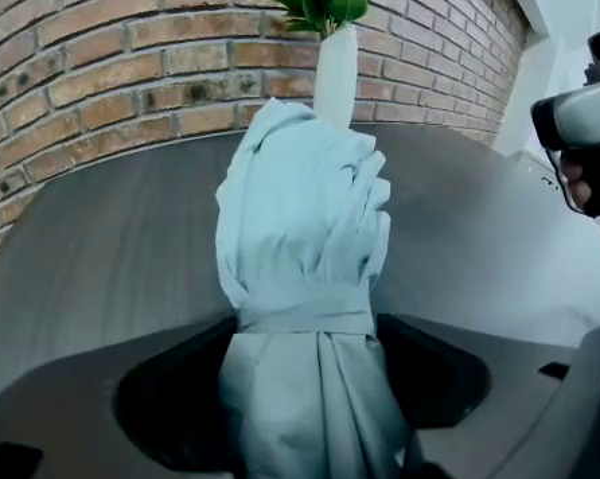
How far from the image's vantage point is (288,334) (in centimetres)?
7.4

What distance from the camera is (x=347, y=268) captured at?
86 millimetres

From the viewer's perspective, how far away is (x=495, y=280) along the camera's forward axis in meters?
0.15

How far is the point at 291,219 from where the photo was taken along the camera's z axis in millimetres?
84

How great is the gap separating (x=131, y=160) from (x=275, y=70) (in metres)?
0.33

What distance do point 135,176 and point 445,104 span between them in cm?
92.9

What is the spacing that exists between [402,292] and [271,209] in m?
0.12

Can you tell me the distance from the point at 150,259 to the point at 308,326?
0.16 meters

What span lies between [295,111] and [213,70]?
13.73 inches

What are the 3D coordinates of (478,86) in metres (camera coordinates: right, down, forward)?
(0.748, -0.633, 0.533)

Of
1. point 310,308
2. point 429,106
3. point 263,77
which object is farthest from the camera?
point 429,106

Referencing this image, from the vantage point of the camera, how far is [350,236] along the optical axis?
0.283 ft

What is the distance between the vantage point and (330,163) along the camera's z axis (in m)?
0.09

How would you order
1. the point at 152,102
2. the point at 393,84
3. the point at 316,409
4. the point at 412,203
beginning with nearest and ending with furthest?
the point at 316,409
the point at 412,203
the point at 152,102
the point at 393,84

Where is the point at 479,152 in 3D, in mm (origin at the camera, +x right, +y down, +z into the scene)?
(524, -245, 434)

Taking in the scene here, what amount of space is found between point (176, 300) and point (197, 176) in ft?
0.61

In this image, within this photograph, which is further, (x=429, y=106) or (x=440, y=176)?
(x=429, y=106)

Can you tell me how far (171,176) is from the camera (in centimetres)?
25.8

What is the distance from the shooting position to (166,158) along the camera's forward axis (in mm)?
304

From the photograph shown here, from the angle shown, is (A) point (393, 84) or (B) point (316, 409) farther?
(A) point (393, 84)

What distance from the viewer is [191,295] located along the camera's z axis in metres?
0.14

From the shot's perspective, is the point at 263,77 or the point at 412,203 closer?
the point at 412,203

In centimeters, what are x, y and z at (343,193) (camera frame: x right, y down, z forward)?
(2.0, -2.1, 8.8)
